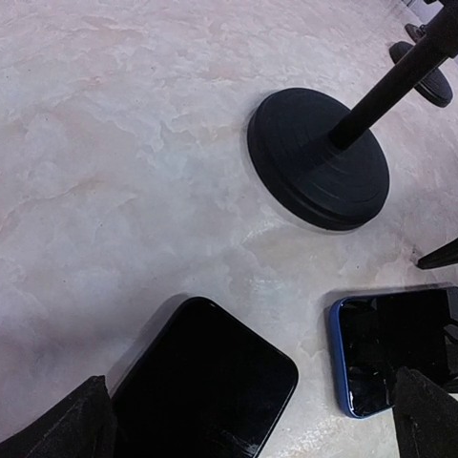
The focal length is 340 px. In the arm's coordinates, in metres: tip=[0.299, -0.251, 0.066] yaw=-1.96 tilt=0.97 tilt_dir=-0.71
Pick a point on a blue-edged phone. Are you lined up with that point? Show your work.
Blue-edged phone: at (414, 329)
Going straight down, the gripper lands at: (204, 391)
Error right in the image ~ 0.142 m
Error up in the image ~ 0.029 m
Image right, in the arm's axes = (cos(yaw), sin(yaw)) = (cos(-1.96), sin(-1.96)) = (-0.379, -0.925)
Image up, in the arm's axes = (-sin(yaw), cos(yaw)) = (0.925, -0.379)
Move = error right * image right + error up * image up = 0.142 * (-0.379, -0.925) + 0.029 * (0.925, -0.379) = (-0.027, -0.142) m
Target = tip + move = (0.299, -0.251) + (-0.027, -0.142) = (0.272, -0.393) m
Length of the move = sqrt((-0.027)**2 + (-0.142)**2) = 0.145 m
Lined up (within 0.02 m)? 0.145 >= 0.02, so no
